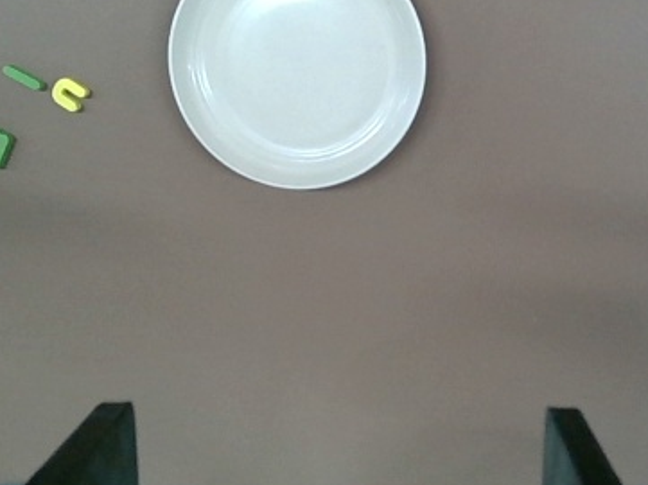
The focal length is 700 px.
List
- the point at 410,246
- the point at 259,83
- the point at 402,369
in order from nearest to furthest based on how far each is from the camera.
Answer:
the point at 259,83 → the point at 410,246 → the point at 402,369

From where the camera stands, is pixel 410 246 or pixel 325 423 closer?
pixel 410 246

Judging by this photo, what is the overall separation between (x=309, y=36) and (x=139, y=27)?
5.44 inches

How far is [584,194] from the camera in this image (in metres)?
0.56

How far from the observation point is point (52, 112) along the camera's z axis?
0.59m

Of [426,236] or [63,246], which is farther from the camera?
[63,246]

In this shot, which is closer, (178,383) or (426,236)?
(426,236)

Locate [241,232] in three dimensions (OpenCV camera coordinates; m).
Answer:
(-0.069, -0.010, 0.606)

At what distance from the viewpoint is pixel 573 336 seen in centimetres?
60.3

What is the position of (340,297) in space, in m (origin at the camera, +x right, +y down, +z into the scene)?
(0.015, 0.047, 0.615)

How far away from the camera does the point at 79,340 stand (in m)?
0.66

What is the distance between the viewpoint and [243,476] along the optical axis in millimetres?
684

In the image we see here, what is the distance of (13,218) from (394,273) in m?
0.33

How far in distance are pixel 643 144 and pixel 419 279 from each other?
8.61 inches

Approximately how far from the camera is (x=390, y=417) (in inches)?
25.51

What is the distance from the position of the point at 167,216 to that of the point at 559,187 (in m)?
0.33

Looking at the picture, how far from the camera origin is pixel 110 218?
0.61 m

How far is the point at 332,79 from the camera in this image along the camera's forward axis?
54.9cm

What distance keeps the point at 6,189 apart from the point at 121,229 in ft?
0.34

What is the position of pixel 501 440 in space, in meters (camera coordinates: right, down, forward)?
(0.163, 0.181, 0.643)

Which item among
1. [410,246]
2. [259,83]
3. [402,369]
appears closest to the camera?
[259,83]

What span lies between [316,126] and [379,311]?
17.2cm

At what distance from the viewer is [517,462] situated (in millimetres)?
648
